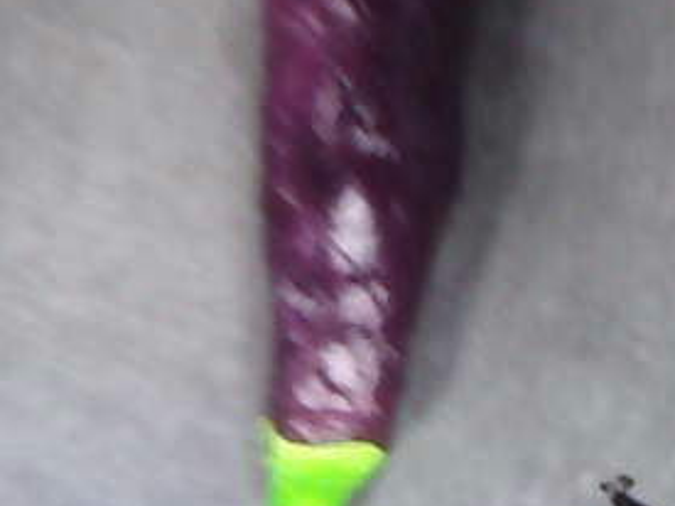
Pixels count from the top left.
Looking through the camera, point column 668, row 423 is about 8.5 inches away.
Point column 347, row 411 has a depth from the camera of 8.1 inches.
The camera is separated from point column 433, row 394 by 8.8 inches.
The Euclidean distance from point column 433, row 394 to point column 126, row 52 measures 3.7 inches.
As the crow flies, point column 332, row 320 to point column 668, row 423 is 2.6 inches.
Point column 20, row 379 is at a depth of 9.4 inches.
